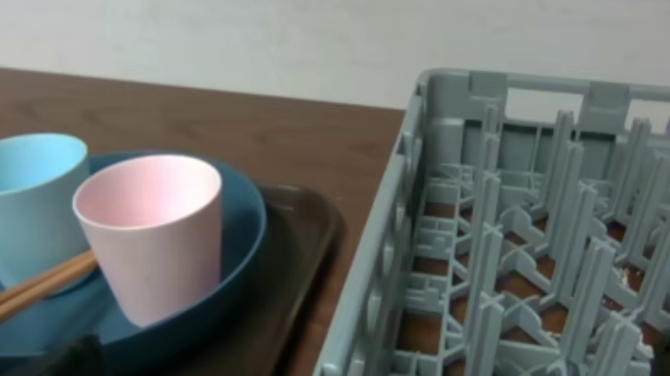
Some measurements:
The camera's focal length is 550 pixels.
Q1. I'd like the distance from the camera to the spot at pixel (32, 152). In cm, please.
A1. 35.3 centimetres.

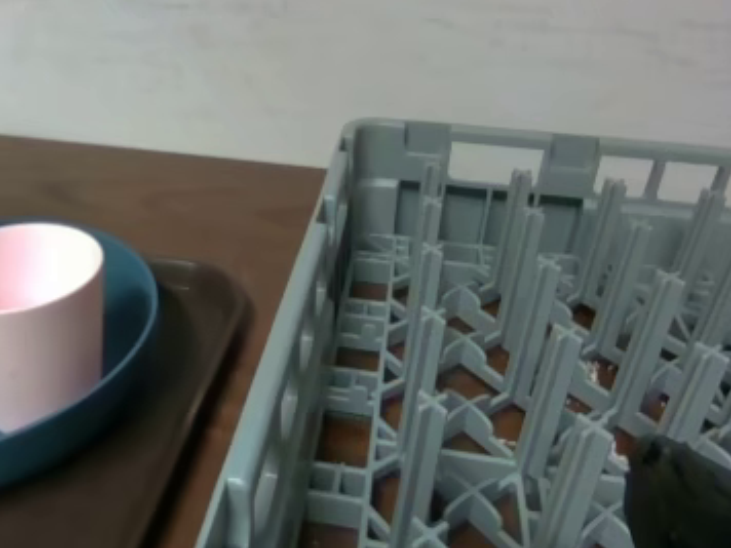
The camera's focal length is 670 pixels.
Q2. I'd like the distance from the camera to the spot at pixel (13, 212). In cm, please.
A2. 50.4 centimetres.

